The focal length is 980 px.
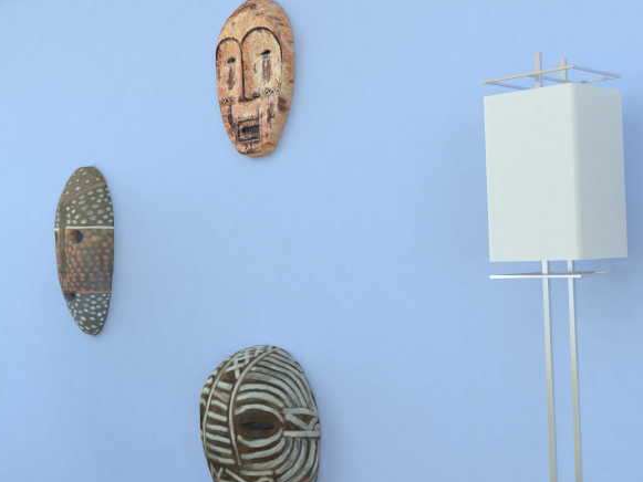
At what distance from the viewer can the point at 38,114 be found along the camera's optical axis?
3.28m

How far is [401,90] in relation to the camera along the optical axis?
2.25 m

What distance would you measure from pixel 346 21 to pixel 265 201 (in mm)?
508

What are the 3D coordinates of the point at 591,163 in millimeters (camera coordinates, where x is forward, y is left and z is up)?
(1734, -462, 134)

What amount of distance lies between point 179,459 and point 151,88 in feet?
3.56

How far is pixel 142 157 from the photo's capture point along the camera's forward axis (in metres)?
2.89

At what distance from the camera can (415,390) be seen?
7.34 feet

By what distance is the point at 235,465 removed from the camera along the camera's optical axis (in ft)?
7.86

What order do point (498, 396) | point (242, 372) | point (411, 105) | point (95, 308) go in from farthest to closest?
1. point (95, 308)
2. point (242, 372)
3. point (411, 105)
4. point (498, 396)

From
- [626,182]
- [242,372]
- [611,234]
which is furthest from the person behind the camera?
[242,372]

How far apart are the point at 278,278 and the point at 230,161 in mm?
354

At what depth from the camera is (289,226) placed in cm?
249

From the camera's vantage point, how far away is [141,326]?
291 centimetres

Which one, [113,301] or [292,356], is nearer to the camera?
[292,356]

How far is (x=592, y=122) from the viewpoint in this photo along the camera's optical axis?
1.74 meters

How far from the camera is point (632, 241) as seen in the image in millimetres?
1898

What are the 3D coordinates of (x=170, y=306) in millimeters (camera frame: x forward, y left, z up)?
(2815, 436, -191)

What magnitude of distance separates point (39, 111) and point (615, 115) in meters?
2.09

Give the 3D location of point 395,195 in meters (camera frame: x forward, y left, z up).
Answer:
(2.27, -0.17, 0.10)

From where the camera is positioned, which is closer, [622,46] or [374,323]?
[622,46]

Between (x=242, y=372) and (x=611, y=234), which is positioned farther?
(x=242, y=372)

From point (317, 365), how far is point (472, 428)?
0.46m

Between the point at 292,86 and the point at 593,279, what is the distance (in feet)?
3.01
